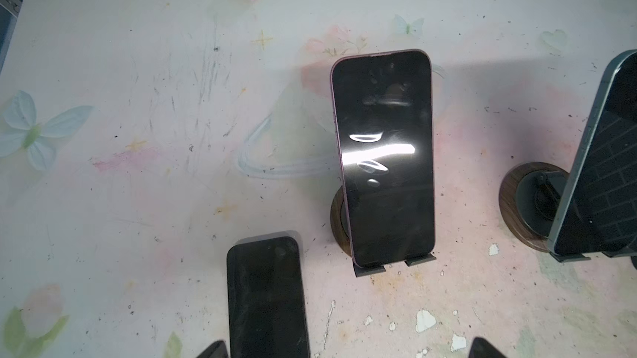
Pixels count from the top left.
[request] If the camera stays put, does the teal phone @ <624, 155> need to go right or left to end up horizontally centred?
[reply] Left.
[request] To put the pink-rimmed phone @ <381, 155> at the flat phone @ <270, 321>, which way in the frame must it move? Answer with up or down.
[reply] Down.
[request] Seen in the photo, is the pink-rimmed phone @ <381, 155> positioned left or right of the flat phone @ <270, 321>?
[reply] Right.
